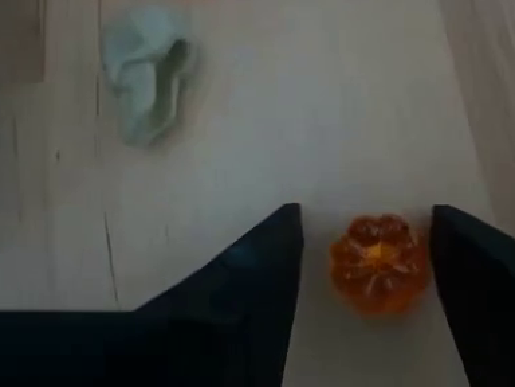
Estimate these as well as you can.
Between the orange pumpkin at x=378, y=260 and the pale skull at x=146, y=73, what's the distance (millimetres)? Reply in plain English.
Around 69 mm.
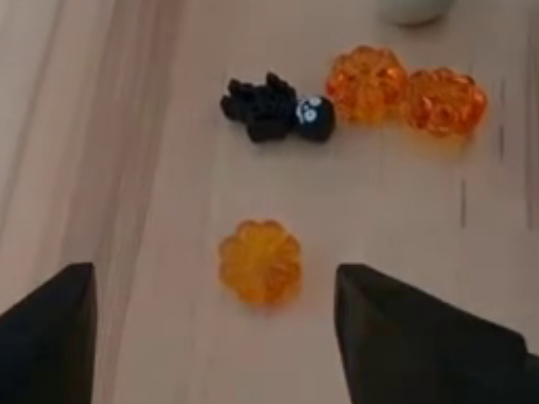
Between the tiny black spider-like toy at x=277, y=113 and the small orange pumpkin-shaped bead at x=261, y=261, what's the distance (millimetres)? Reply in plain English.
Around 47 mm.
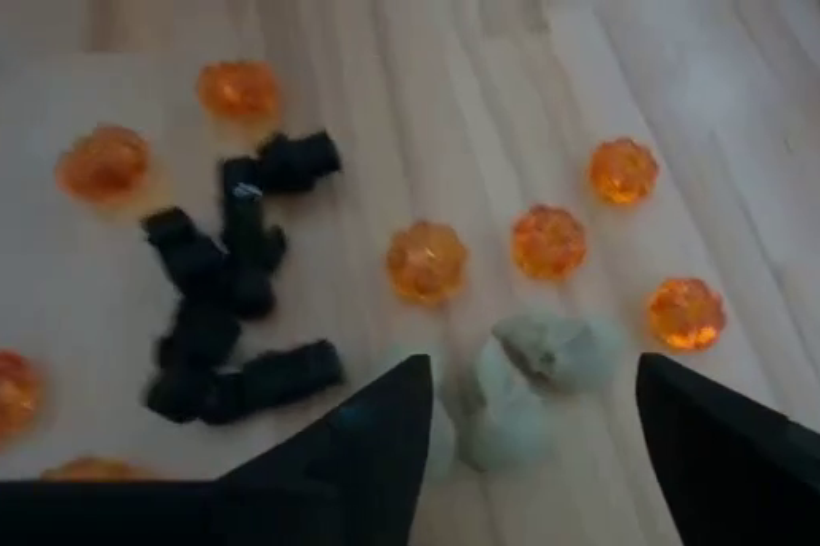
Between the worktop at x=445, y=96 and the translucent orange faceted beads at x=428, y=261, what's the distance (millimetres)? Reply in plain English.
Around 70 mm.
